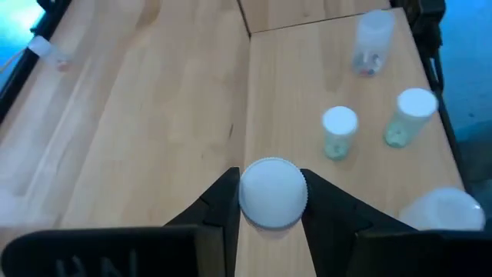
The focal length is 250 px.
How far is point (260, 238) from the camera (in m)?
0.23
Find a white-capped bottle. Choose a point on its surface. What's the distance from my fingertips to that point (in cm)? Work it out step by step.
Where the fingertips would meet: pixel (271, 184), depth: about 11.0 cm
White-capped bottle: pixel (272, 191), depth: about 9.4 cm
Forward = object depth - fingertip depth = 9.4 - 11.0 = -1.6 cm
Right of the fingertips: about -0.1 cm
Down from the fingertips: about 0.0 cm
Straight-line distance = sqrt(forward^2 + right^2 + down^2) = sqrt((-1.6)^2 + (-0.1)^2 + 0.0^2) = 1.6 cm
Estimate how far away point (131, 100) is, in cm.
42.7
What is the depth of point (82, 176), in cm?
38.0
